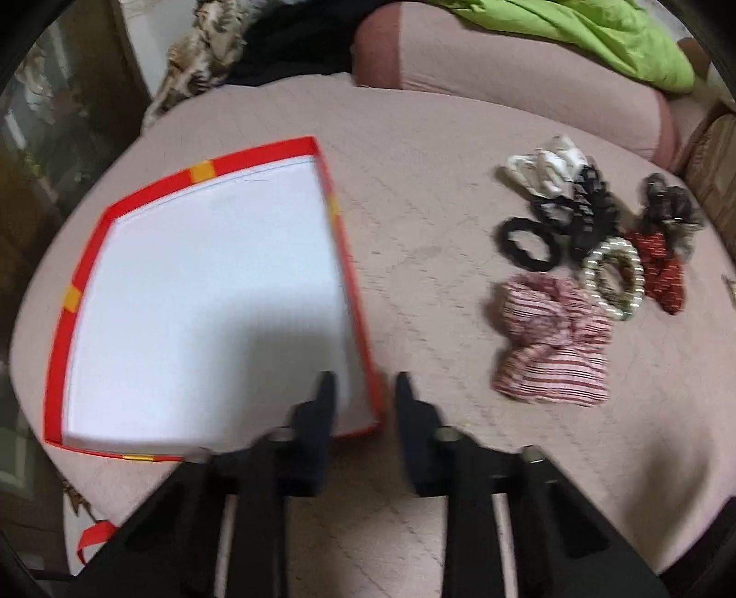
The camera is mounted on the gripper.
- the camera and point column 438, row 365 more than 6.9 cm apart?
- yes
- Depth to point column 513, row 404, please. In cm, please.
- It's roughly 13.2 cm from the lens.
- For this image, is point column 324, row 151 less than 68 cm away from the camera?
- yes
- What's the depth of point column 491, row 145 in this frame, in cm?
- 27.5 cm.
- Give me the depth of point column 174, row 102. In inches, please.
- The depth is 19.0 in.
